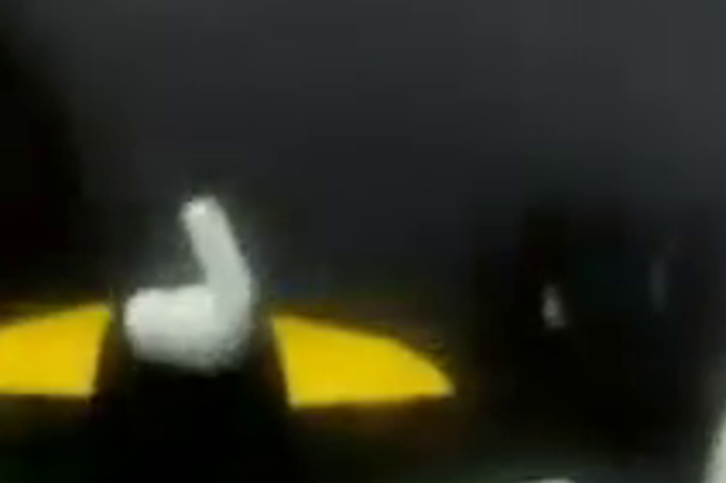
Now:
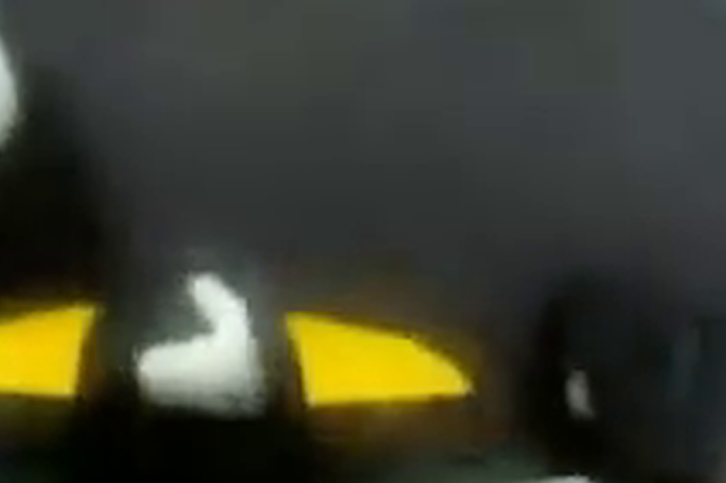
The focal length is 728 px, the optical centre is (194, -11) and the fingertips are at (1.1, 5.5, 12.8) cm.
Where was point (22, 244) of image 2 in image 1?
out of view
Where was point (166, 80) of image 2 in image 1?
[129, 5]
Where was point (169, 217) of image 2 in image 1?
[137, 140]
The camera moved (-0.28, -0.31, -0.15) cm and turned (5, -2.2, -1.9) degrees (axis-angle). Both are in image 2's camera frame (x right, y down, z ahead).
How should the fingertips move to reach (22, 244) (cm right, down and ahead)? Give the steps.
Match in image 1: out of view, so can't triangulate
Depth ~ 14.9 cm
Right of the camera ~ -3.8 cm
Down from the camera ~ 5.6 cm
From the fingertips = (right, down, depth) - fingertips = (-3.8, 5.6, 14.9) - (1.1, 5.5, 12.8) = (-4.9, 0.1, 2.1) cm
Between the fingers? no
